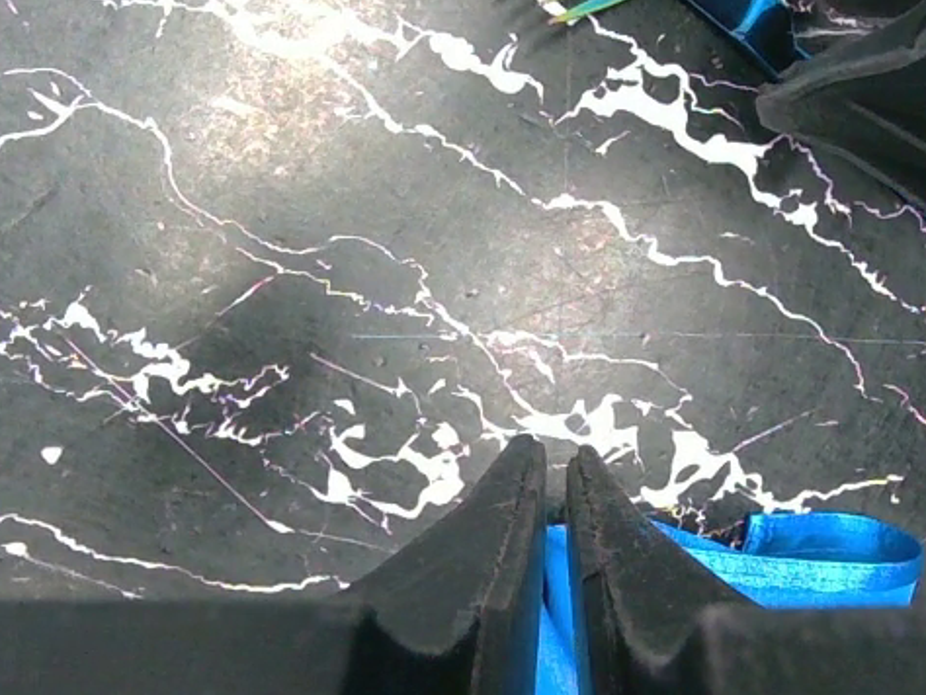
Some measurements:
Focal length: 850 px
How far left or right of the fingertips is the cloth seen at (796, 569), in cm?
7.3 cm to the right
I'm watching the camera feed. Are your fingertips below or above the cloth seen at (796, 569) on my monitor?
above
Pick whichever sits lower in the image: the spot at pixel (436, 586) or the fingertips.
the spot at pixel (436, 586)
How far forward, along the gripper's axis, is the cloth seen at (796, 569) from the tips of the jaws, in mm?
31 mm
